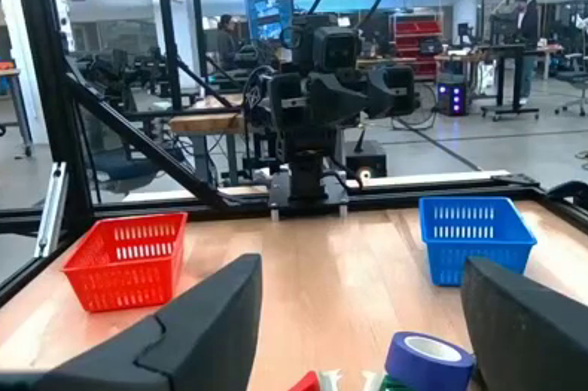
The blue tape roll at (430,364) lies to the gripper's right.
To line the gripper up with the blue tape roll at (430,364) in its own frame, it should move 6.6 centimeters to the right and 17.3 centimeters down.
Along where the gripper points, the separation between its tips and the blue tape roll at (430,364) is 17.8 centimeters.
